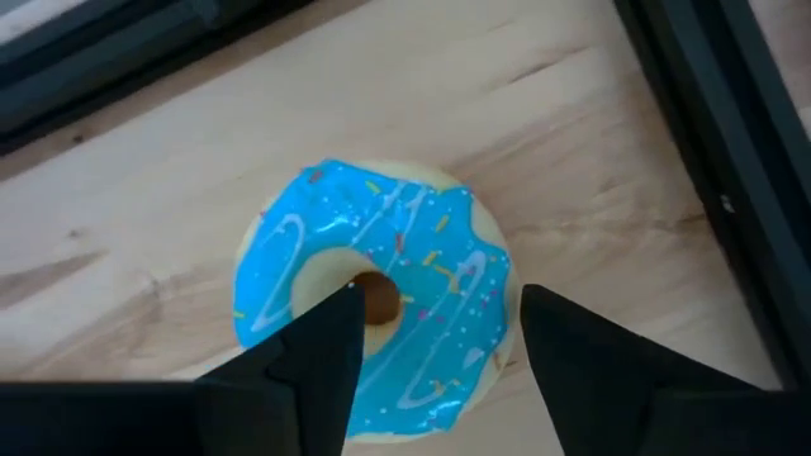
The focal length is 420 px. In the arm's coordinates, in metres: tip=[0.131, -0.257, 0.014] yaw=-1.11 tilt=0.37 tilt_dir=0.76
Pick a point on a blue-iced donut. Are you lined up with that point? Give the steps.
Blue-iced donut: at (374, 291)
Going straight down, the gripper lands at: (447, 299)
Gap right in the image ≈ -0.021 m
Gap up in the image ≈ 0.000 m
Image right, in the arm's axes = (cos(yaw), sin(yaw)) = (cos(-1.11), sin(-1.11)) = (0.445, -0.896)
Image up, in the arm's axes = (-sin(yaw), cos(yaw)) = (0.896, 0.445)
Move = gap right × image right + gap up × image up = -0.021 × (0.445, -0.896) + 0.000 × (0.896, 0.445) = (-0.009, 0.019) m
New position = tip + move = (0.131, -0.257) + (-0.009, 0.019) = (0.122, -0.238) m
Distance to move = √((-0.009)² + 0.019²) = 0.021 m
Lined up (within 0.02 m)? 0.021 ≥ 0.02, so no
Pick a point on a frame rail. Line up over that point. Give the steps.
Frame rail: at (710, 139)
Going straight down, the gripper lands at: (447, 299)
Gap right in the image ≈ 0.075 m
Gap up in the image ≈ 0.044 m
Image right, in the arm's axes = (cos(yaw), sin(yaw)) = (cos(-1.11), sin(-1.11)) = (0.445, -0.896)
Image up, in the arm's axes = (-sin(yaw), cos(yaw)) = (0.896, 0.445)
Move = gap right × image right + gap up × image up = 0.075 × (0.445, -0.896) + 0.044 × (0.896, 0.445) = (0.073, -0.048) m
New position = tip + move = (0.131, -0.257) + (0.073, -0.048) = (0.204, -0.305) m
Distance to move = √(0.073² + (-0.048)²) = 0.087 m
Lined up before the move (within 0.02 m)? 0.087 ≥ 0.02, so no
